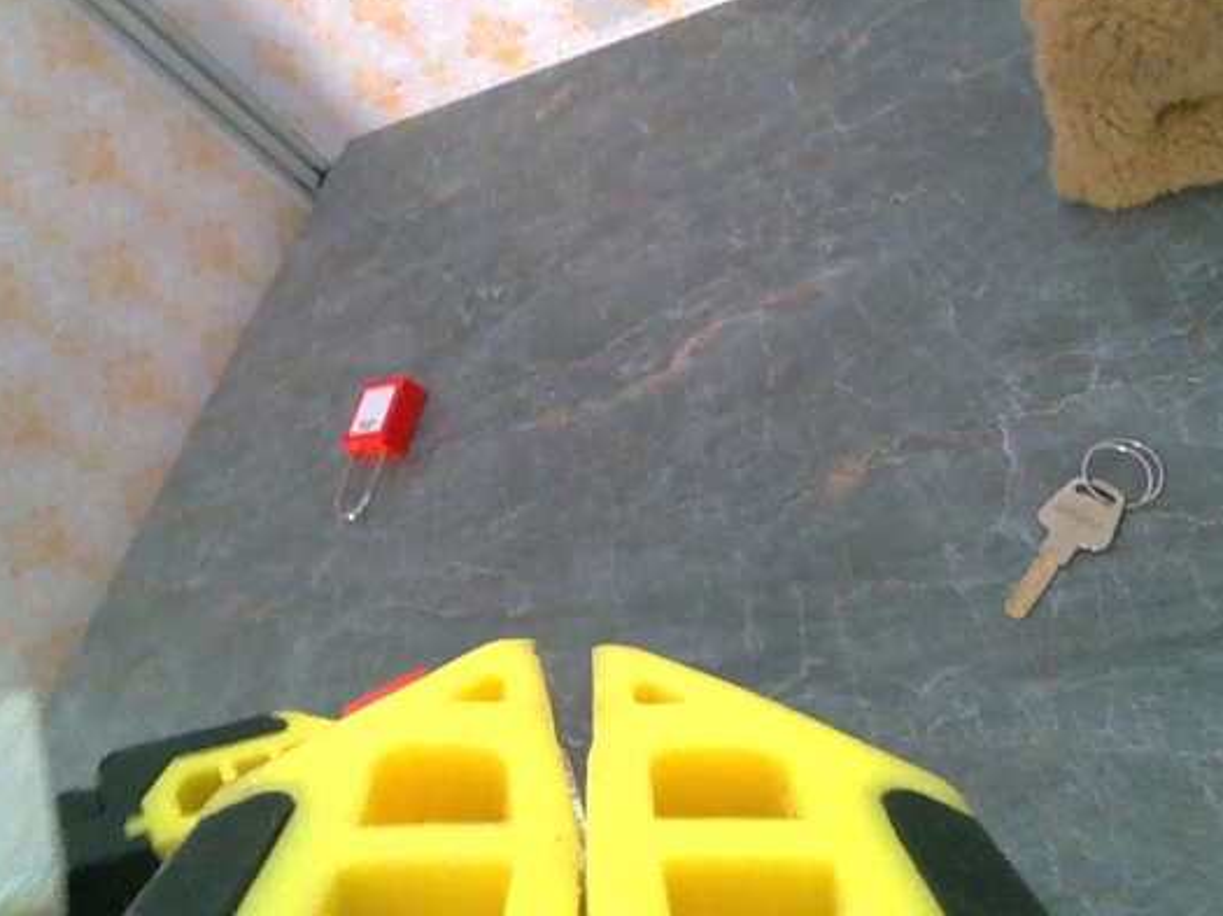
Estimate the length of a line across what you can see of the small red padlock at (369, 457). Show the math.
Real size ≈ 8.9 cm
Endpoints: (345, 519), (402, 376)
Size in pixels = √((402 - 345)² + (519 - 376)²) = 154 px
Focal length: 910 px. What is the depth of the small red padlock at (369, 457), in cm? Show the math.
Distance from the camera = focal length × real size / size in pixels = 910 × 8.9 / 154 = 52.6 cm
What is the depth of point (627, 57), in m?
0.630
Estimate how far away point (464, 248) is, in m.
0.618
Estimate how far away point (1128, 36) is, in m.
0.274
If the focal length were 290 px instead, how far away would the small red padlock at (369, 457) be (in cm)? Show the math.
Distance from the camera = focal length × real size / size in pixels = 290 × 8.9 / 154 = 16.8 cm
